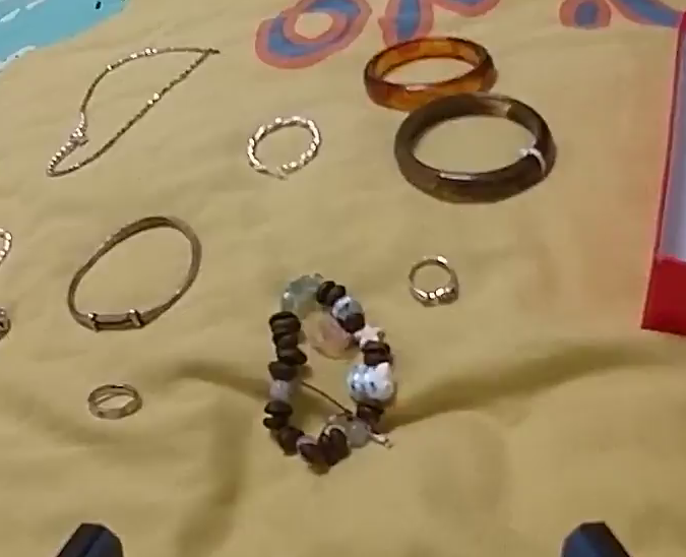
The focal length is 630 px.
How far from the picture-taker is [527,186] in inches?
10.48

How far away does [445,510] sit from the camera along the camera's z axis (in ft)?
0.549

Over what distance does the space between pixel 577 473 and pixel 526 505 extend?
0.064 ft

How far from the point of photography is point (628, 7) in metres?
0.363

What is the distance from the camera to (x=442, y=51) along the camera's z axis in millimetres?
359

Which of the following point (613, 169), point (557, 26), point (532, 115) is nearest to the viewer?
point (613, 169)

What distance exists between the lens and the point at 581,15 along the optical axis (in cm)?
35.9

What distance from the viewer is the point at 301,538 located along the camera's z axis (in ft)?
0.576

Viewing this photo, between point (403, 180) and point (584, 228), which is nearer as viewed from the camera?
point (584, 228)

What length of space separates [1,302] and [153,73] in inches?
8.37

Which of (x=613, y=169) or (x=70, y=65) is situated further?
(x=70, y=65)

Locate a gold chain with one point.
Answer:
(124, 106)

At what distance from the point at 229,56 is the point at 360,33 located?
9.2 centimetres

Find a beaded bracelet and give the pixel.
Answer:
(327, 374)

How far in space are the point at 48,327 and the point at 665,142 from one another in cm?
30.7

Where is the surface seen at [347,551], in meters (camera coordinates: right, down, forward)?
(0.001, 0.078, 0.166)

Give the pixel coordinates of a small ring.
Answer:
(114, 398)

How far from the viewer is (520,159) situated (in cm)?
26.9

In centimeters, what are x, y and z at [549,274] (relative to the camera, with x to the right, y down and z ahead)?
(7.9, -0.3, 23.2)

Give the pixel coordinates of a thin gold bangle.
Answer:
[134,272]

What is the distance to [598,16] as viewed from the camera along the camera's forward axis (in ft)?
1.170
